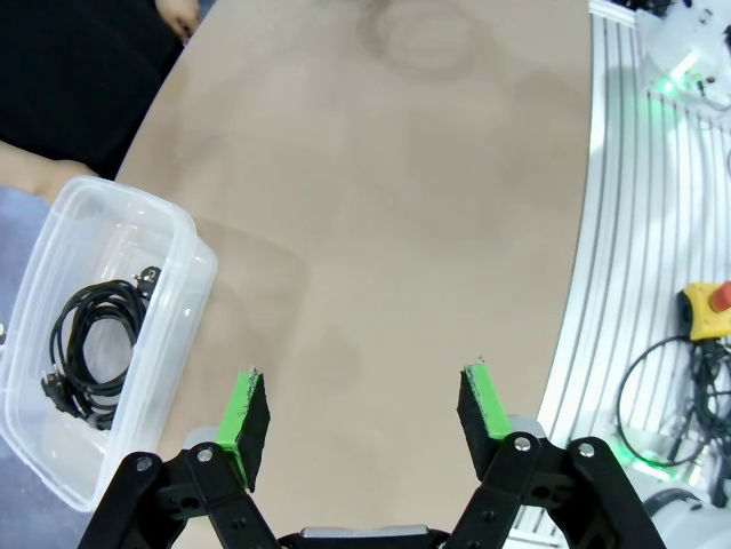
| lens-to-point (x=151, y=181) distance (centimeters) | 49.4 |
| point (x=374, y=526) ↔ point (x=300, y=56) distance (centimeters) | 58.0 |
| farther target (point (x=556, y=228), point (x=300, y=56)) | point (x=300, y=56) |
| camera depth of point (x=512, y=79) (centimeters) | 45.5 |
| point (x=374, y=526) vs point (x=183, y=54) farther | point (x=183, y=54) |
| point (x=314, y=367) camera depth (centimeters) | 41.6 |
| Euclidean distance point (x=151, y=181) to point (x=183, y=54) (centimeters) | 22.8 |
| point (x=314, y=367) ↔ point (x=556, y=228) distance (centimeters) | 29.7 |
